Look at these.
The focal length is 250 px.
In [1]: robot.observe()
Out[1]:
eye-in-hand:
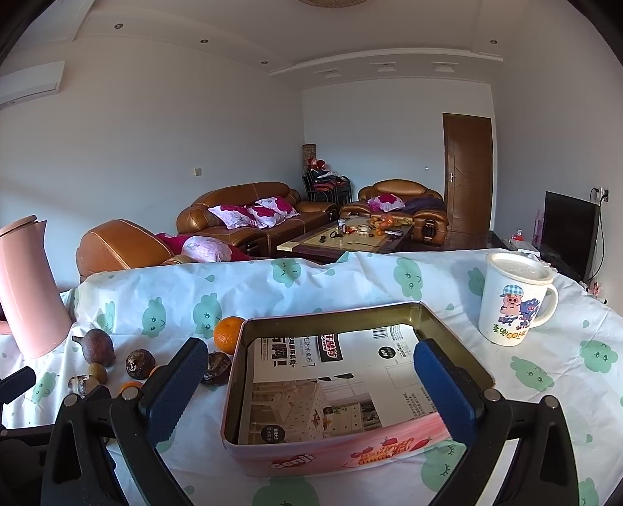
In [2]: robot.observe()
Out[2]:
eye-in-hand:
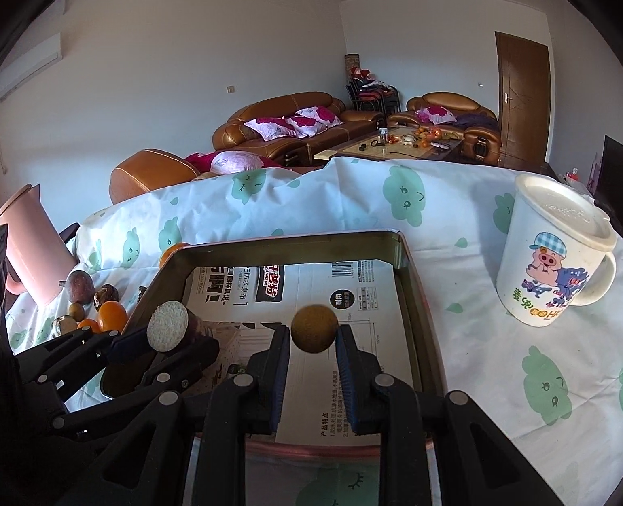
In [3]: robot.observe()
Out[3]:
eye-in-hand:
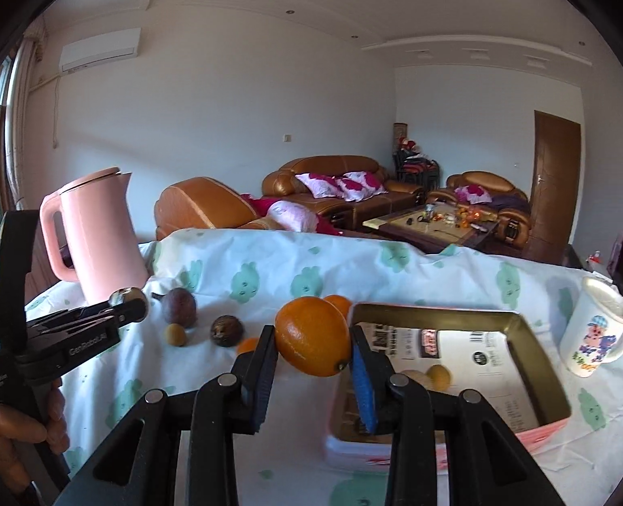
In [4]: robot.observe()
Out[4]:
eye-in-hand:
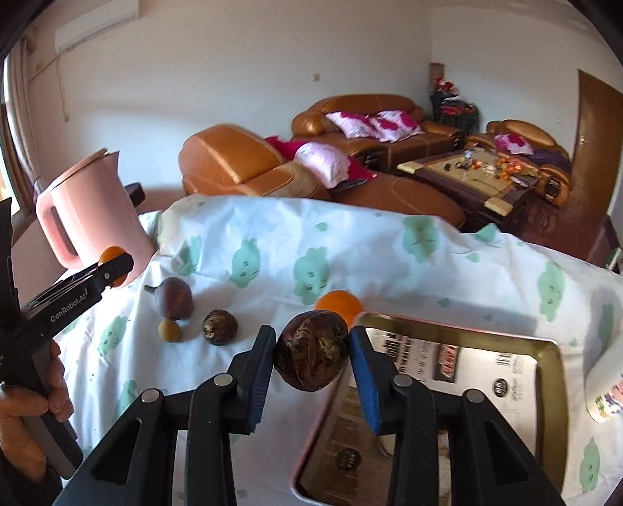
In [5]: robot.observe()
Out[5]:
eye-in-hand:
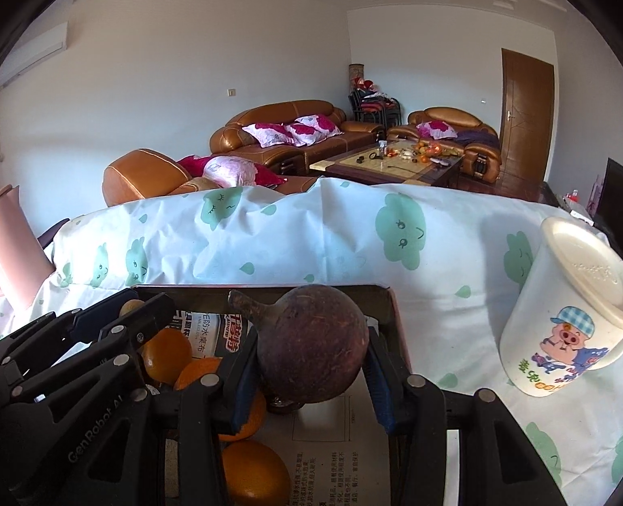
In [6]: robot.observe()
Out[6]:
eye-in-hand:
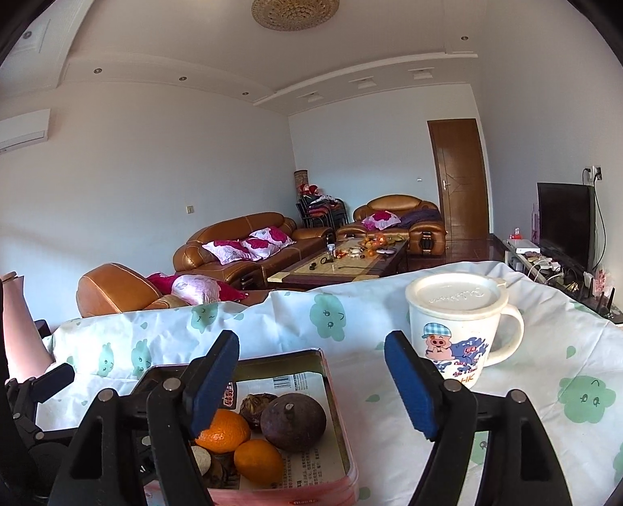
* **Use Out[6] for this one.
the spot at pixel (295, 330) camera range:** 29cm
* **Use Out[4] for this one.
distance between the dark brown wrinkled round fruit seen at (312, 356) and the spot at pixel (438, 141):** 304cm
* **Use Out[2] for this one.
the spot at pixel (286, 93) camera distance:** 284cm
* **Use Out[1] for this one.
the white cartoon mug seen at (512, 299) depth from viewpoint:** 21cm
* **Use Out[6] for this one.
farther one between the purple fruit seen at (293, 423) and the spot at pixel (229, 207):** The spot at pixel (229, 207)
